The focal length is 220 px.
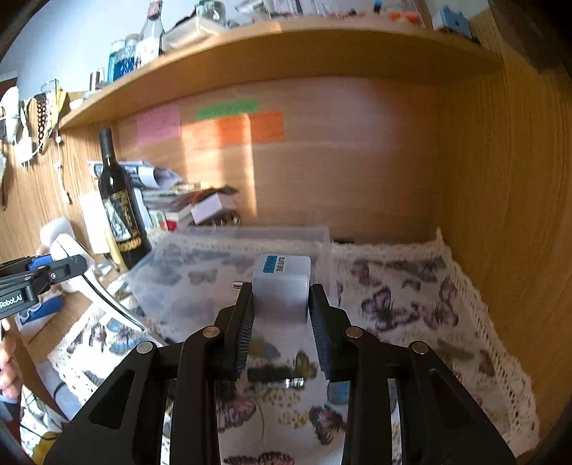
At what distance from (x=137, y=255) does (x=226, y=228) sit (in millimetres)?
207

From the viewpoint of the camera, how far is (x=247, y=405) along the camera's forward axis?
0.161 metres

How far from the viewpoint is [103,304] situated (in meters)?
0.164

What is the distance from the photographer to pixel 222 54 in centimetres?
18.7

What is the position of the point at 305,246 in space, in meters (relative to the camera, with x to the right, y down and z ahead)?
(0.045, 0.016, 0.403)

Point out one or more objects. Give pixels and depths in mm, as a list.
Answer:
- white travel adapter cube [282,283]: 106 mm

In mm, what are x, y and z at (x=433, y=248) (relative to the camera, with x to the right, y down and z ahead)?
(276, 20, 331)

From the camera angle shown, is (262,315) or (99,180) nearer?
(262,315)

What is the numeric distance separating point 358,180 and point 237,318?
38.4 cm

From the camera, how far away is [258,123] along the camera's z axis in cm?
38.8

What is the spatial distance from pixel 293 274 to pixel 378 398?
7.0cm

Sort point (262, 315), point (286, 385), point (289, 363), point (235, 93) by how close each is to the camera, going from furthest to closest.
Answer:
point (235, 93)
point (289, 363)
point (286, 385)
point (262, 315)

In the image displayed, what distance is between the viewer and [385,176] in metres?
0.383

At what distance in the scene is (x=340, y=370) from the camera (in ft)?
0.214

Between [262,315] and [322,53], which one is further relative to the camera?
[322,53]

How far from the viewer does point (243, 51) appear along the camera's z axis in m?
0.189

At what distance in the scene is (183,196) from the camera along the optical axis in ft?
1.303

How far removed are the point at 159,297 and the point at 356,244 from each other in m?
0.352
